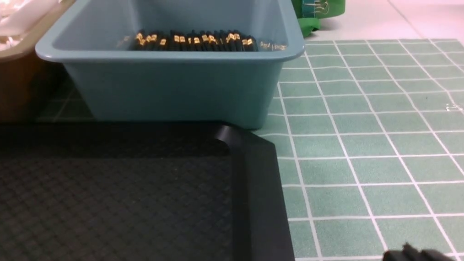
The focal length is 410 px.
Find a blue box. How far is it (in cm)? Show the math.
Position in the image: (178, 91)
Edges: (64, 65), (282, 65)
Apparent span = 282 - 64 = 218 px
True span ≈ 17.6 cm
Depth = focal length · true span / apparent span = 410 · 17.6 / 218 = 33.1 cm
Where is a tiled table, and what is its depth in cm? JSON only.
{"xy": [393, 160], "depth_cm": 36.2}
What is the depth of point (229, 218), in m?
0.297
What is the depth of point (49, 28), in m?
0.377
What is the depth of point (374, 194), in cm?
32.7
